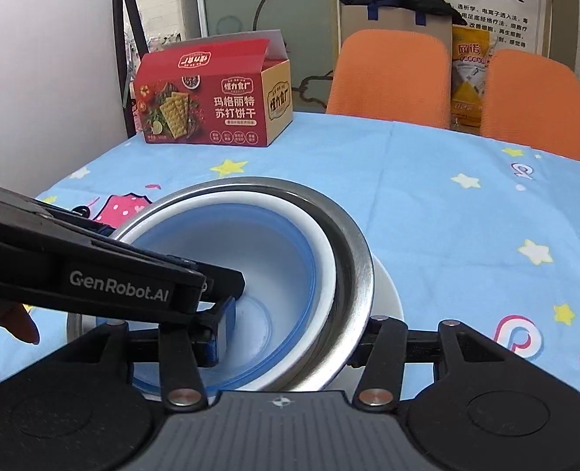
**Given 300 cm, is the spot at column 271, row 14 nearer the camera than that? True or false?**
true

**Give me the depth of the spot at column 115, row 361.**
The camera is 6.5 cm from the spot at column 115, row 361.

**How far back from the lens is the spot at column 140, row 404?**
Looks like 5.2 cm.

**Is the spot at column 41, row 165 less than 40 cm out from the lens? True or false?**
false

